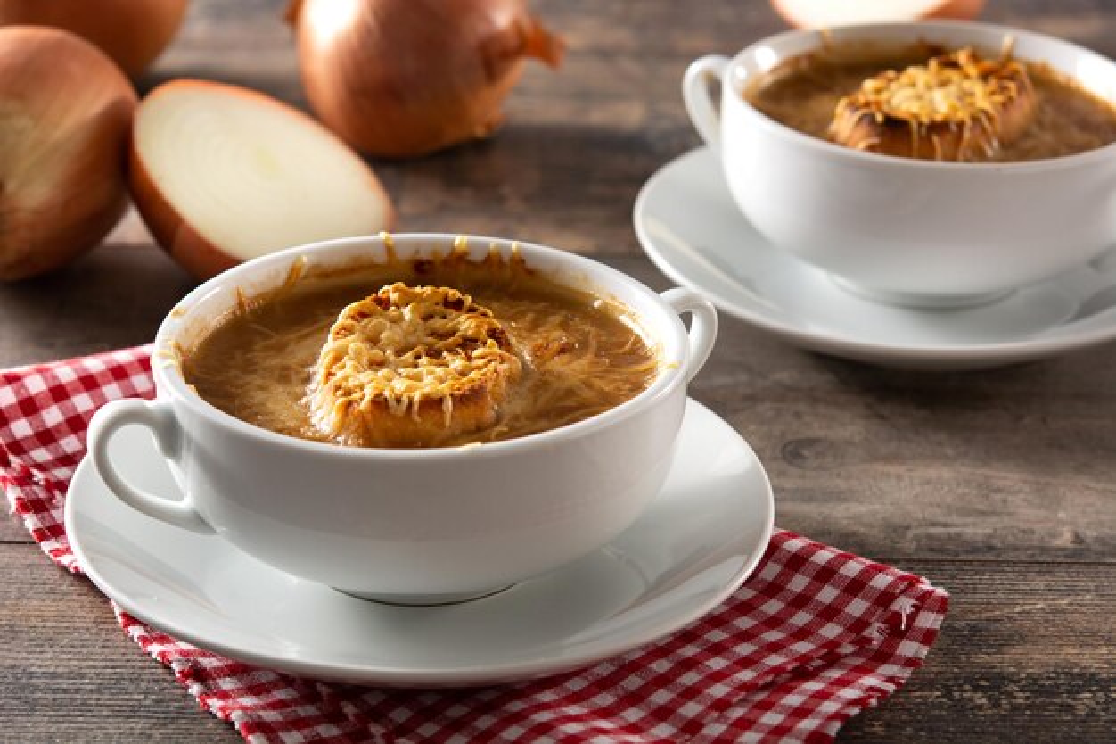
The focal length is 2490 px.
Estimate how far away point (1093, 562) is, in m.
0.64
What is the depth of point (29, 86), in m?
0.77
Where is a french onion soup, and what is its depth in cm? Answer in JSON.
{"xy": [421, 354], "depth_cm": 58.4}
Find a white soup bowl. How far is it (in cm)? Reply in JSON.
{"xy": [410, 491], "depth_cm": 53.9}
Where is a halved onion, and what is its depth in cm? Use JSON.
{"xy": [245, 177], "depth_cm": 80.4}
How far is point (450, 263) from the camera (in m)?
0.63
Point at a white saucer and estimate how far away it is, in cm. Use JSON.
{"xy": [446, 636], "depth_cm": 56.3}
